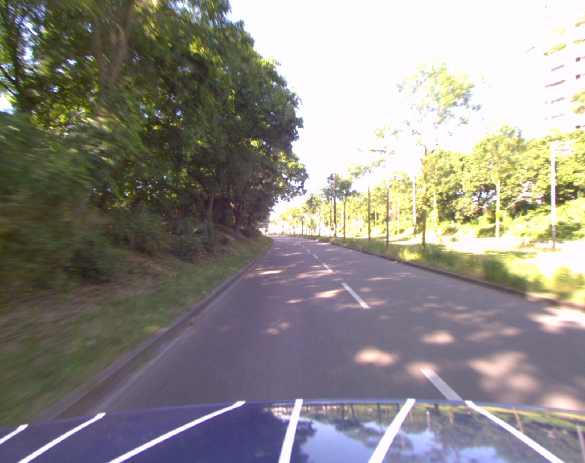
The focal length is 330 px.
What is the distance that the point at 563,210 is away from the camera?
33065mm

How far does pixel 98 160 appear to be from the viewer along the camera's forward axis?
6.48 metres

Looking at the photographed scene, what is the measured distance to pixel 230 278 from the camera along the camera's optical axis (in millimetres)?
10647

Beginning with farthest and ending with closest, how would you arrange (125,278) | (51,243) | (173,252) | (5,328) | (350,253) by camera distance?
(350,253)
(173,252)
(125,278)
(51,243)
(5,328)

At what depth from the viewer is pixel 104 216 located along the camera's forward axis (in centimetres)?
1254

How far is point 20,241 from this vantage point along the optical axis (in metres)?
4.51

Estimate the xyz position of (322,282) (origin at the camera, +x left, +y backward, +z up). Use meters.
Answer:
(-1.01, -10.82, -1.66)

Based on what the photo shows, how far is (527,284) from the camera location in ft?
23.6

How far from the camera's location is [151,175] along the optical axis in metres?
10.5

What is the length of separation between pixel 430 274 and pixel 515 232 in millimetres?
30869

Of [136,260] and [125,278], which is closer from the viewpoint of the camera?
[125,278]

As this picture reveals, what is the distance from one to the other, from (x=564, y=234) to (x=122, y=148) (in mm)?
35975

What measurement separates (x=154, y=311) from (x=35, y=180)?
115 inches

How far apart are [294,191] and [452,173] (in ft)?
60.4

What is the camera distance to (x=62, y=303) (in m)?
5.74

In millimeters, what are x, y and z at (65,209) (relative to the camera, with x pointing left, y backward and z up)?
(3284, -4864, 309)

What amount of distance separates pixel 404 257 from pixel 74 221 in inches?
507

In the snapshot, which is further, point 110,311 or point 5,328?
point 110,311

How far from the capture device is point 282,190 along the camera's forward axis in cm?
3709

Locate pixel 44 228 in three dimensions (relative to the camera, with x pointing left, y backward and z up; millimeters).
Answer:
(3575, -4847, 37)

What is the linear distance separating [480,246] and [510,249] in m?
2.97

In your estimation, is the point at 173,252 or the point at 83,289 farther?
the point at 173,252

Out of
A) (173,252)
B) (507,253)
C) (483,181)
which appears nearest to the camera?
(173,252)
